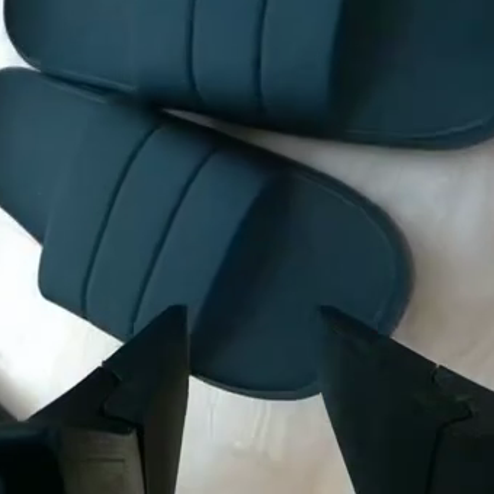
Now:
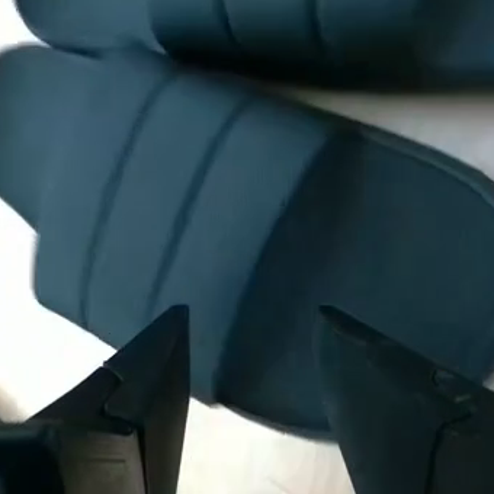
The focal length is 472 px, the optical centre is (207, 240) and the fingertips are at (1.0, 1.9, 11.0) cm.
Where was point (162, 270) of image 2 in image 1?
[147, 275]
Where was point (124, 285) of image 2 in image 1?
[120, 284]
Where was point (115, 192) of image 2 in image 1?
[110, 212]
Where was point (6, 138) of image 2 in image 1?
[0, 152]
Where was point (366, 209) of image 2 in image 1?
[295, 229]
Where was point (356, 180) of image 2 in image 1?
[289, 208]
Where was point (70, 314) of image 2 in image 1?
[72, 308]
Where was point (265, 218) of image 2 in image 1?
[222, 237]
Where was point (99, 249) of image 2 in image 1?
[96, 257]
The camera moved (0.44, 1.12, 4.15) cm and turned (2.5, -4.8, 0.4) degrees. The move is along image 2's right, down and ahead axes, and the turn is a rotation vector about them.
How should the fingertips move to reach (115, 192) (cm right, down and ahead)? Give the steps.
Match in image 1: (110, 212)
Lens distortion: small
Corrected for the turn = (110, 212) rotated by (-2.5, 4.8, -0.4) degrees = (151, 233)
Parallax in y = 233 - 192 = 41 px
Pixels from centre = 233 - 240 = -7 px
Depth = (focal length * move down - pixels from centre * move ahead) / parallax = (472 * 1.12 - (-7) * 4.15) / 41 = (528.64 - (-29.05)) / 41 = 557.69 / 41 = 13.6 cm
Right of the camera = (x - centre x) * depth / focal length = (115 - 207) * 13.6 / 472 = -2.7 cm
Down from the camera = (y - centre y) * depth / focal length = (192 - 240) * 13.6 / 472 = -1.4 cm
From the fingertips = (right, down, depth) - fingertips = (-2.7, -1.4, 13.6) - (1.0, 1.9, 11.0) = (-3.7, -3.3, 2.6) cm
Is that point where the fingertips would close? no
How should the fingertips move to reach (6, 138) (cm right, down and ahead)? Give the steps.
Match in image 1: (0, 152)
Lens distortion: small
Corrected for the turn = (0, 152) rotated by (-2.5, 4.8, -0.4) degrees = (46, 177)
Parallax in x = 46 - 6 = 40 px
Pixels from centre = 46 - 207 = -161 px
Depth = (focal length * move right - pixels from centre * move ahead) / parallax = (472 * 0.44 - (-161) * 4.15) / 40 = (207.68 - (-668.15)) / 40 = 875.83 / 40 = 21.9 cm
Right of the camera = (x - centre x) * depth / focal length = (6 - 207) * 21.9 / 472 = -9.3 cm
Down from the camera = (y - centre y) * depth / focal length = (138 - 240) * 21.9 / 472 = -4.7 cm
From the fingertips = (right, down, depth) - fingertips = (-9.3, -4.7, 21.9) - (1.0, 1.9, 11.0) = (-10.3, -6.6, 10.9) cm
Is that point where the fingertips would close? no
